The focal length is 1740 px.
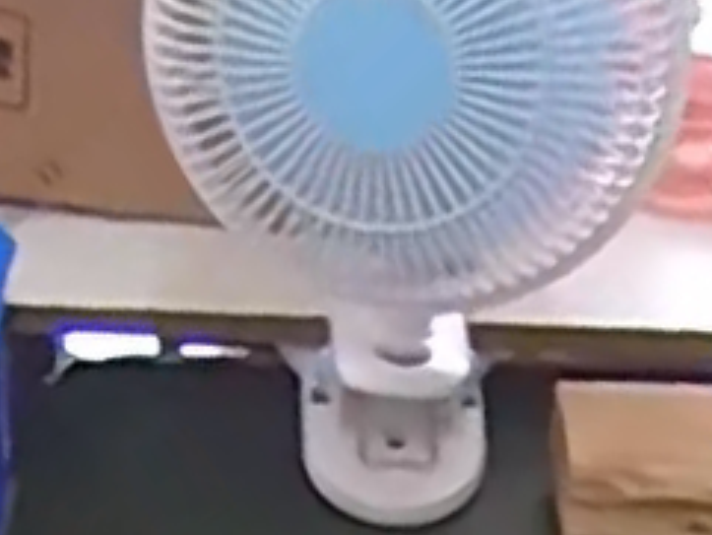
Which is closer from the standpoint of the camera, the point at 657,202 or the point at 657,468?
the point at 657,468

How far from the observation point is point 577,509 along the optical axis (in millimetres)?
758

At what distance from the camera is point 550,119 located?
0.64 metres

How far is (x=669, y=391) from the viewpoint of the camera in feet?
2.69

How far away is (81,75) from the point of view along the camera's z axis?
3.003ft

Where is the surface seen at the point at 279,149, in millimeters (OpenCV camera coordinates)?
(-30, -46, 674)

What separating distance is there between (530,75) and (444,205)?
2.30 inches

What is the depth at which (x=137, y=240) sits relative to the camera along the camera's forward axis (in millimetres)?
947

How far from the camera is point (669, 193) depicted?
3.124ft

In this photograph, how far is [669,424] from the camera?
30.99 inches

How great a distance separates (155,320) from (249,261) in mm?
61

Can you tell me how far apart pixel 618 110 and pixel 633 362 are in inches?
9.52

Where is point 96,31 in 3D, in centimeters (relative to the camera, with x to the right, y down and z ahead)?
(-13.2, -12.0, 89.2)

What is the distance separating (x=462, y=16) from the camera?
647mm

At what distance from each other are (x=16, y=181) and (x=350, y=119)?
335mm

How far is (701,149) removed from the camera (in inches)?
39.46

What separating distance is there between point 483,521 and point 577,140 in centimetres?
22.3

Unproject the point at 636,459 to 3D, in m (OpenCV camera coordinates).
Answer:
(0.124, 0.085, 0.767)

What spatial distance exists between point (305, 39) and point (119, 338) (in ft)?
1.00
